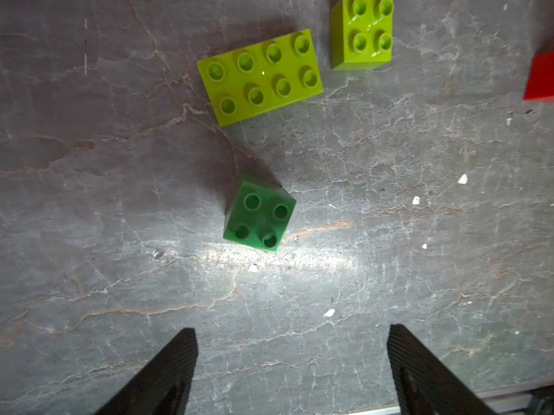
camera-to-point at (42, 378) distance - 169 mm
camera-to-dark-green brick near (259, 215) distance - 126 mm
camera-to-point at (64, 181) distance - 142 mm
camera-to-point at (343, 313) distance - 203 mm
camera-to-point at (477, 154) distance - 188 mm
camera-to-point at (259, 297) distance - 184 mm
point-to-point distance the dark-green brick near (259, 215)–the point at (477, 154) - 197 mm
